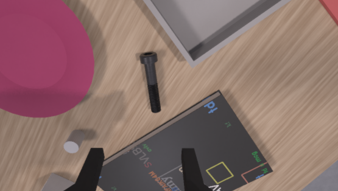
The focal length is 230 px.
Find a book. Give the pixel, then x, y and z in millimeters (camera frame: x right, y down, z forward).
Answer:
(159,165), at (-14, 93, 294)

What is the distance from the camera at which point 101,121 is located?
0.277 m

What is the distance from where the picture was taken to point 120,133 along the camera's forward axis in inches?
11.27

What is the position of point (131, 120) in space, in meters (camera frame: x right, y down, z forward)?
(-0.047, 0.032, 0.279)

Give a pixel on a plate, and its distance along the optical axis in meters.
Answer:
(19, 46), 0.230 meters

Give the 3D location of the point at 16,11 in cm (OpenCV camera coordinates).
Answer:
(-14.9, -8.2, 21.4)

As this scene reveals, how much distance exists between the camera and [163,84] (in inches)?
10.25

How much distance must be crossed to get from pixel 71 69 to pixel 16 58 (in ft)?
0.195

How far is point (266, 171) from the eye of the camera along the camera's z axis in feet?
1.005

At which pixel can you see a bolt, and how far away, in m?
(152, 79), 0.241 m

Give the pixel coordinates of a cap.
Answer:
(74,141)

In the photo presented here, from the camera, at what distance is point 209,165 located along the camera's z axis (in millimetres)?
298

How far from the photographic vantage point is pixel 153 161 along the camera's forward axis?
291 mm

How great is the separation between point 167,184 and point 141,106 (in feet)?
0.391

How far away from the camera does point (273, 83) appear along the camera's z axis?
26.6 centimetres

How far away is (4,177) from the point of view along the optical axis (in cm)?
30.9
